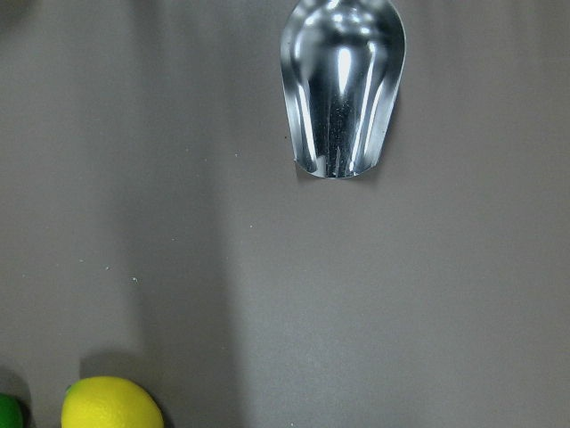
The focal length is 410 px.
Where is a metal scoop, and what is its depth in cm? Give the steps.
Position in the image: (343, 46)
Endpoints: (284, 89), (397, 89)
Span in the image = 397 - 284 = 113 px
Real span: about 9.1 cm
Depth = focal length * real span / span in the image = 410 * 9.1 / 113 = 33.0 cm
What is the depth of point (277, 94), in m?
0.355
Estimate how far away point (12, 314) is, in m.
0.374
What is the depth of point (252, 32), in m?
0.353
